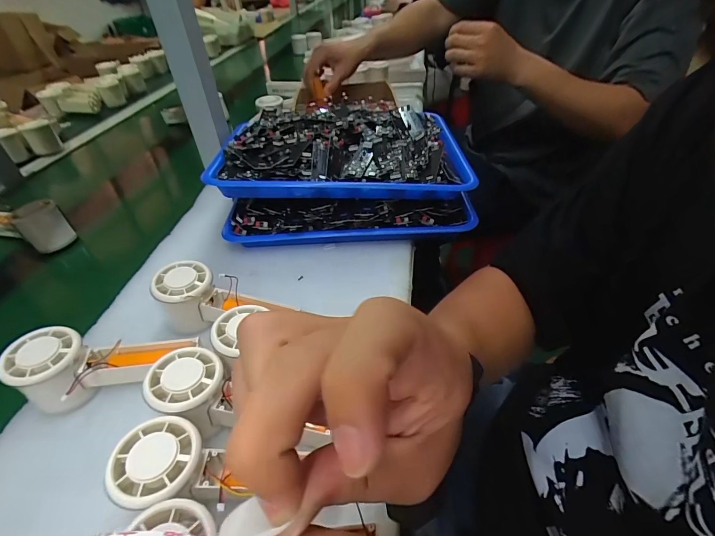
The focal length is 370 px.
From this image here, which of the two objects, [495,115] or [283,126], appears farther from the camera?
[495,115]

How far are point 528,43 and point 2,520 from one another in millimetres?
1043

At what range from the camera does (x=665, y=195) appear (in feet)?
0.74

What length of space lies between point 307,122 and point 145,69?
0.93 metres

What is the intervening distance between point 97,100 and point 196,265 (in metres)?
0.87

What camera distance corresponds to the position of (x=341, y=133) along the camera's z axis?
1.764ft

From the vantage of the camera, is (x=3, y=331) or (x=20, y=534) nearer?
(x=20, y=534)

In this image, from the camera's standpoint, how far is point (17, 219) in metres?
0.49

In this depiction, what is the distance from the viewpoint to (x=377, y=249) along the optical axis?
49.2 centimetres

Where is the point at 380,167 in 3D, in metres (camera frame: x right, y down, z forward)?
(0.029, -0.127, 0.467)

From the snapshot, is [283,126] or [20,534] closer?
[20,534]

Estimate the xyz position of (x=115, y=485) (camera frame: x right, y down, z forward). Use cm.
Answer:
(-15.1, 13.6, 23.2)

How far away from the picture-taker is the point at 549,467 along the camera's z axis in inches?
12.95

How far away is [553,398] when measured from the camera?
35.0 centimetres

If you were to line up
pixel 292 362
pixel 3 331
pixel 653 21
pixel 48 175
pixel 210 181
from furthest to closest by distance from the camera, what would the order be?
pixel 48 175 → pixel 653 21 → pixel 3 331 → pixel 210 181 → pixel 292 362

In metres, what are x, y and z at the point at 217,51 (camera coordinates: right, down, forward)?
(-0.530, -0.819, 1.401)

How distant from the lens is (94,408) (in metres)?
0.33

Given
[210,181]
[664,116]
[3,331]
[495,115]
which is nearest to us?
[664,116]

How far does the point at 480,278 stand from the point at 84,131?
3.393 ft

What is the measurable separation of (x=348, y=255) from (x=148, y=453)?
309 mm

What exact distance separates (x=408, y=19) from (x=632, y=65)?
47.0cm

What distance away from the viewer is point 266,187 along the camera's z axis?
432 mm

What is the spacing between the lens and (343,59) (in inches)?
28.92
